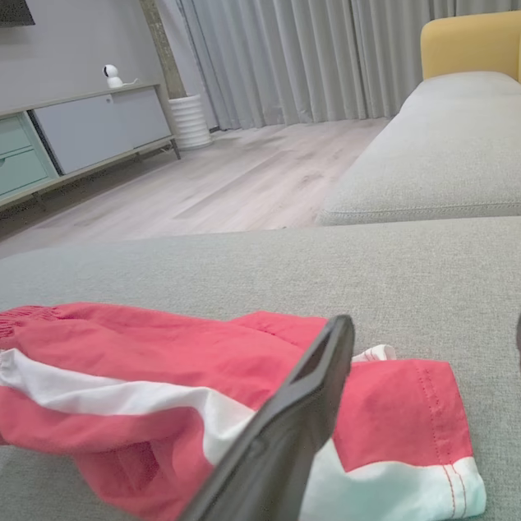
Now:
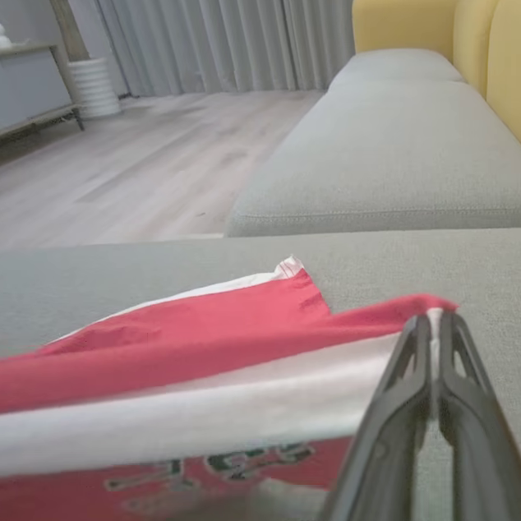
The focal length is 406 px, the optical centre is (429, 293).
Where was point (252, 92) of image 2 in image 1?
[327, 122]
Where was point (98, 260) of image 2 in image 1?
[211, 241]
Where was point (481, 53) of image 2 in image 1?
out of view
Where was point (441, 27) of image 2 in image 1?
[506, 49]
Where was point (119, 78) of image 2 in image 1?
[210, 113]
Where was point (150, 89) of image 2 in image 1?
[237, 123]
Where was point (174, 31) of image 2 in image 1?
[259, 70]
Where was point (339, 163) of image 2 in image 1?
[420, 164]
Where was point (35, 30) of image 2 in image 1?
[142, 72]
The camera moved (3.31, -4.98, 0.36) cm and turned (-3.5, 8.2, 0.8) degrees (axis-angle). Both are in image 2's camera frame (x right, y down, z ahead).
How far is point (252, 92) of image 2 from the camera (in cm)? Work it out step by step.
Same point in image 1: (327, 122)
Lens distortion: small
With the camera's turn undone = (327, 122) rotated by (3.5, -8.2, -0.8) degrees = (256, 85)
Disparity in y = 85 - 92 = -7 px, too small to triangulate
Depth by eye: about 337.0 cm
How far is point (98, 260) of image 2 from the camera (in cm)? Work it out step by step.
Same point in image 1: (211, 241)
Lens distortion: too large to triangulate
Depth by eye: about 42.5 cm
